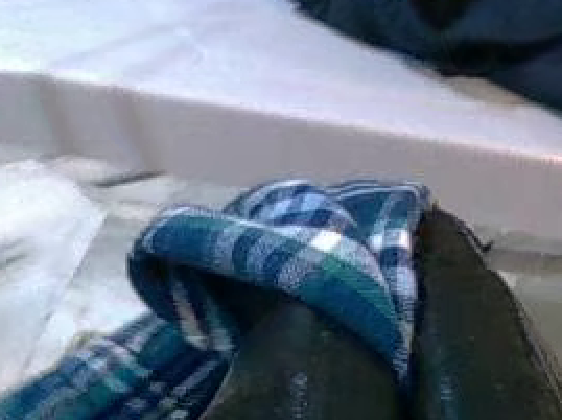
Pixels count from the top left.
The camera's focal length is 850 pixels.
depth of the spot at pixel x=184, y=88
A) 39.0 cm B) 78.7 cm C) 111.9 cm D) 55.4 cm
A) 39.0 cm
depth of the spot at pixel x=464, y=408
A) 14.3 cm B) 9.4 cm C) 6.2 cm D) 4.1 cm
C) 6.2 cm
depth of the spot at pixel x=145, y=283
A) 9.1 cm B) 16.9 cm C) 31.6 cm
A) 9.1 cm
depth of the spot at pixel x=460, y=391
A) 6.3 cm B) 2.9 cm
A) 6.3 cm
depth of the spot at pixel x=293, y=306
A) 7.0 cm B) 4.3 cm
A) 7.0 cm
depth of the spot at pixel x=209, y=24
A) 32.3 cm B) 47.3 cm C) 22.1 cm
B) 47.3 cm
